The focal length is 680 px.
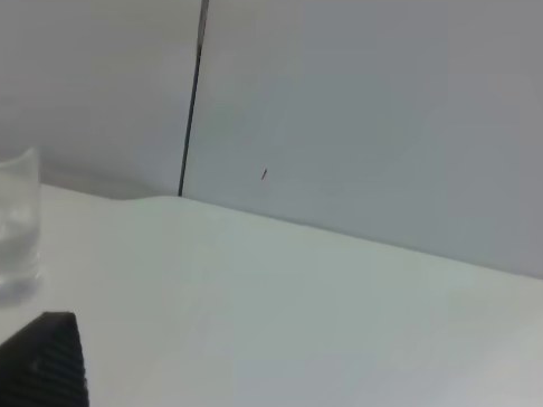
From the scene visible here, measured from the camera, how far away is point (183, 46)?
0.56 metres

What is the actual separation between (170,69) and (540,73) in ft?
1.02

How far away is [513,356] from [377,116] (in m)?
0.24

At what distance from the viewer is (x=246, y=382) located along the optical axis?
0.50m

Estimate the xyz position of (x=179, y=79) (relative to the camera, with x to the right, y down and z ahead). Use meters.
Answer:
(-0.078, -0.105, 0.584)

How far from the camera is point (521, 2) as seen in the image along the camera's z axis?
1.724 ft

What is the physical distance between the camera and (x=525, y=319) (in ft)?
2.09

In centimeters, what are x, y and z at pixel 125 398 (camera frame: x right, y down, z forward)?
(-9.7, 13.0, 46.2)

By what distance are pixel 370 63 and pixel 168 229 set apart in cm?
22.7

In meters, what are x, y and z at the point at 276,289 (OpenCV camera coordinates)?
(0.004, 0.073, 0.580)

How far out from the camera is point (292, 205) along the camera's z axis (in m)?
0.67

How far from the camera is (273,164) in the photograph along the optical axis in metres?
0.64

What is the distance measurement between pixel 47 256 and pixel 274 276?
0.18m

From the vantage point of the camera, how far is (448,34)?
1.791ft

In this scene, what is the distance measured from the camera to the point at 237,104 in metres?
0.60

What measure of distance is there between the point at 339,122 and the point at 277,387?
24.0 cm

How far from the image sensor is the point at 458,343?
586 millimetres

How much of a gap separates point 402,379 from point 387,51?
266 millimetres
